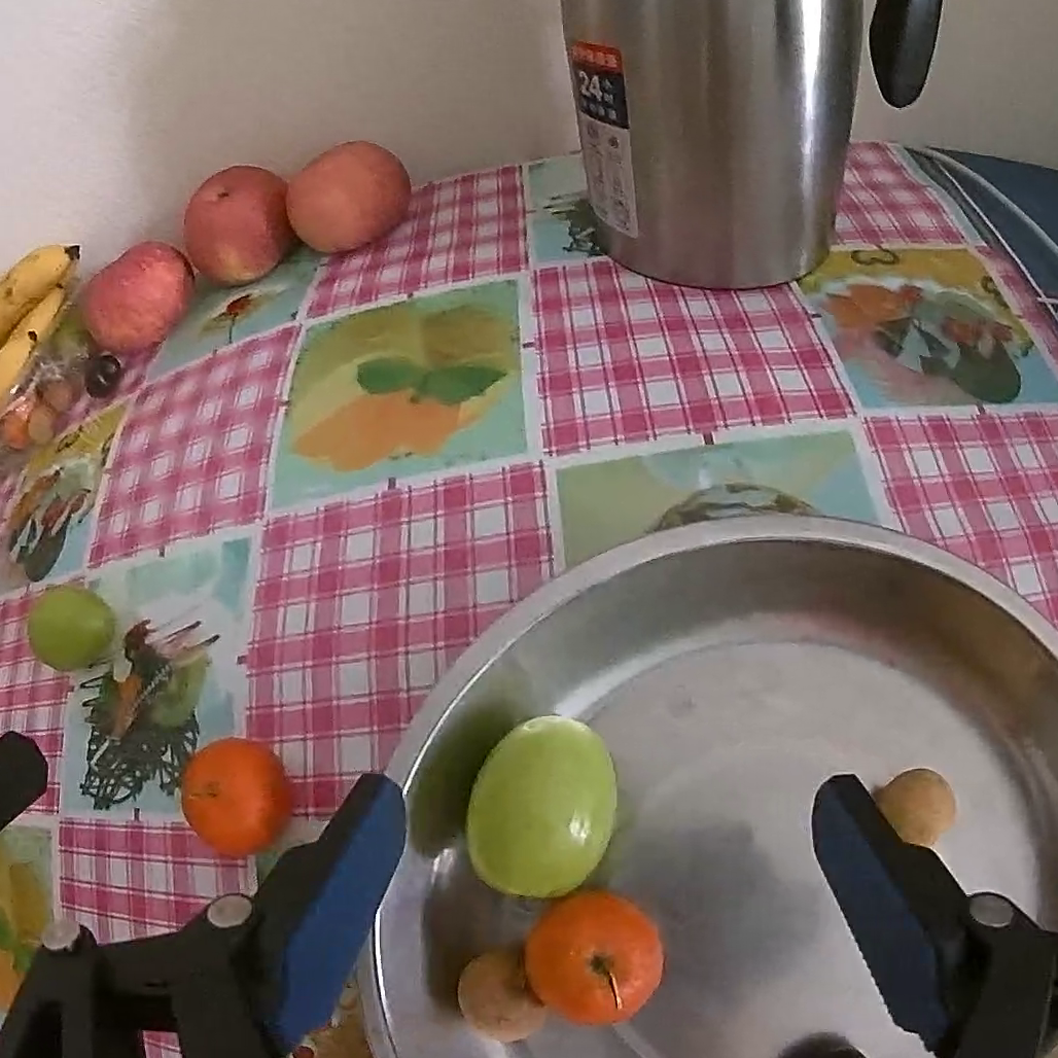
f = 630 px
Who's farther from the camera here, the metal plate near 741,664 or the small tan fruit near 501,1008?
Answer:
The farther one is the metal plate.
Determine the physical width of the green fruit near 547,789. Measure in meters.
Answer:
I'd say 0.038 m.
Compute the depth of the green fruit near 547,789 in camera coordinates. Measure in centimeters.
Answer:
15.4 cm or so.
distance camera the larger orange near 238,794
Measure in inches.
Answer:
Somewhere near 6.5 in.
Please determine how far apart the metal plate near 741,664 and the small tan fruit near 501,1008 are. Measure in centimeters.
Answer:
Looks like 12.4 cm.
